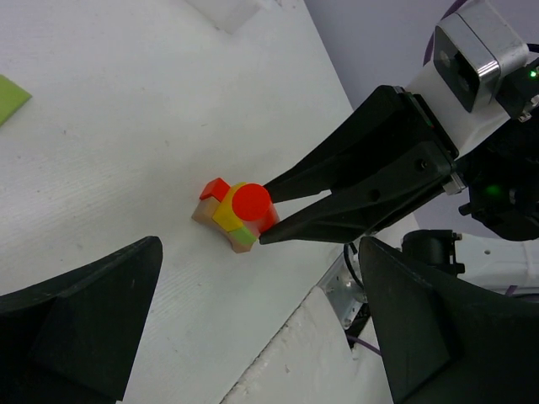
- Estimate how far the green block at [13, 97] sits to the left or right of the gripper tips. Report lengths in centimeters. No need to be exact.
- 20 centimeters to the left
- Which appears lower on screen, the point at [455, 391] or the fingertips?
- the point at [455, 391]
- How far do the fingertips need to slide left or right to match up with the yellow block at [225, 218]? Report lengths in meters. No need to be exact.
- 0.04 meters to the left
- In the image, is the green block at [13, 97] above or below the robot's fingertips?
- above
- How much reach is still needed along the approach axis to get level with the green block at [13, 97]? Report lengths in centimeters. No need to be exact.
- 16 centimeters
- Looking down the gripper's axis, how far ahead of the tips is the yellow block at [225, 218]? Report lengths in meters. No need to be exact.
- 0.14 meters
